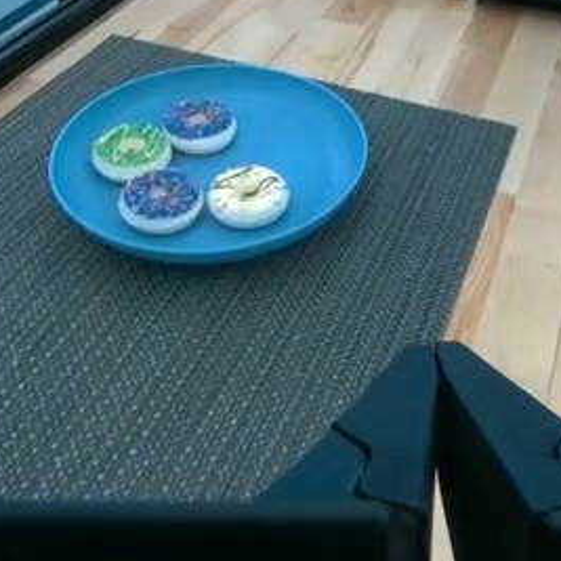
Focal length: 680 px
- In photo terms, if a rope tied to the donut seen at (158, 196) is pulled rightwards, does the donut move away from the centre or toward the centre?
- toward the centre
- Moving the donut which way, right or left, would make it more off-centre in the picture?
- left
